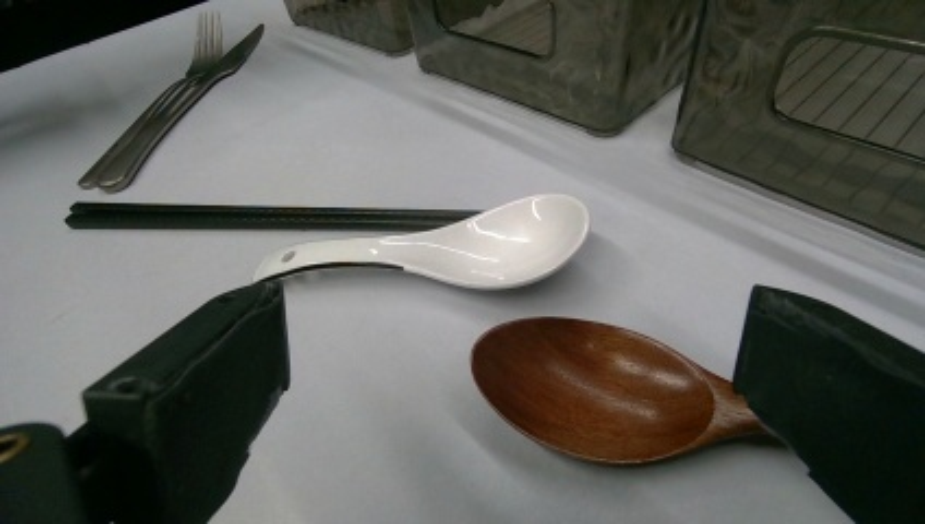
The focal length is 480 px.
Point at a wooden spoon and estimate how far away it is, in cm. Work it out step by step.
Location: (594, 387)
Opposite edges: (602, 464), (632, 332)
Span in pixels = √((632 − 602)² + (464 − 332)²) = 135 px
Actual span ≈ 3.8 cm
Depth = focal length × actual span / span in pixels = 480 × 3.8 / 135 = 13.5 cm
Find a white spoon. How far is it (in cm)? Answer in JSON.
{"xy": [448, 252], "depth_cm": 17.5}
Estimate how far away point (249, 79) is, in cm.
34.1
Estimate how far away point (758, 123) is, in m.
0.173
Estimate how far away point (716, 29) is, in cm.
16.6
